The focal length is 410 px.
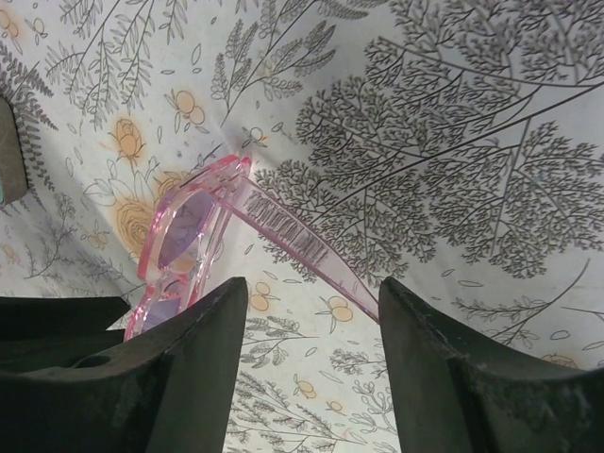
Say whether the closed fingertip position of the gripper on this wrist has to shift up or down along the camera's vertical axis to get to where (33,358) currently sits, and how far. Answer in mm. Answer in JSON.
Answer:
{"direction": "down", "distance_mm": 42}

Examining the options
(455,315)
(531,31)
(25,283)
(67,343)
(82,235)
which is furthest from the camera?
(25,283)

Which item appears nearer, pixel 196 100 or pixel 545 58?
pixel 545 58

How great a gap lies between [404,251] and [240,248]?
8.4 cm

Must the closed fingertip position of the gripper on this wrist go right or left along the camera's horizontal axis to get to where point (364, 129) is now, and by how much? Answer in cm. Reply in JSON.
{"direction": "right", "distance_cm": 2.0}

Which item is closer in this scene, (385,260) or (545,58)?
(545,58)

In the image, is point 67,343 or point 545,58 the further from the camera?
point 67,343

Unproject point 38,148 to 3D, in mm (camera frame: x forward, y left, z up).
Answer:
(241, 154, 45)

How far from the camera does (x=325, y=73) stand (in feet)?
0.490

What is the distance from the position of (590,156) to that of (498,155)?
0.087 feet

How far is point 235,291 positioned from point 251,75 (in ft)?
0.285

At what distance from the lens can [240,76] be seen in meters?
0.164

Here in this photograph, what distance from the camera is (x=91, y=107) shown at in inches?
8.15

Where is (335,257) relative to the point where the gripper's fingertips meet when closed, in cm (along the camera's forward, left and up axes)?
(3.6, -1.2, 0.6)

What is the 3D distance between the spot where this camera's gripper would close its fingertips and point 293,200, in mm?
45

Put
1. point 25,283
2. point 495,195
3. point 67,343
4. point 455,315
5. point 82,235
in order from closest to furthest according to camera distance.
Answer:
point 495,195, point 455,315, point 67,343, point 82,235, point 25,283

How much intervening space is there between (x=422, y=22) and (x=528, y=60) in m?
0.035

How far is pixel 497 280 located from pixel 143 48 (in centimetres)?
17.6

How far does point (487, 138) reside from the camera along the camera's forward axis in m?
0.135

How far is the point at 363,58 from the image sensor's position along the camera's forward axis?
0.141 meters

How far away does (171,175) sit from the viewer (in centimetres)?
20.5

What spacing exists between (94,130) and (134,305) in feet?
0.387

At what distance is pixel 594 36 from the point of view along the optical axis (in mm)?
112

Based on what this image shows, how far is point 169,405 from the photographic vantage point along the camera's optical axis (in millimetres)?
70

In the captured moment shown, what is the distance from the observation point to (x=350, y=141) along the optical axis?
0.157 meters

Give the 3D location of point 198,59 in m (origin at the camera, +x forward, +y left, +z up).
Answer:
(0.169, 0.042, 0.068)

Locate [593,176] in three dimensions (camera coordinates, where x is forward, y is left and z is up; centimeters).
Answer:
(12.7, -9.3, 1.6)
